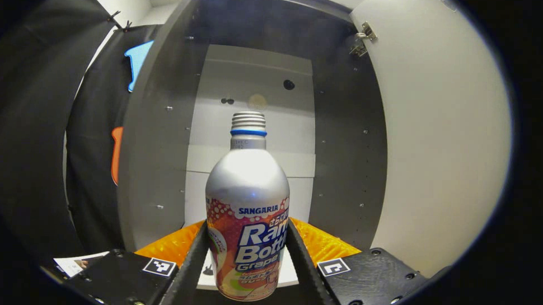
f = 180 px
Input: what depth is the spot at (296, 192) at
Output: 46.3 centimeters
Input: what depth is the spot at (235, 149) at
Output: 11.5 centimeters
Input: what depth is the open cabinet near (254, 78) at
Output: 46.0 centimeters
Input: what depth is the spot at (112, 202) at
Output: 43.1 centimeters
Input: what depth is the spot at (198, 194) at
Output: 38.3 centimeters
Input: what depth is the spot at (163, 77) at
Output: 17.7 centimeters
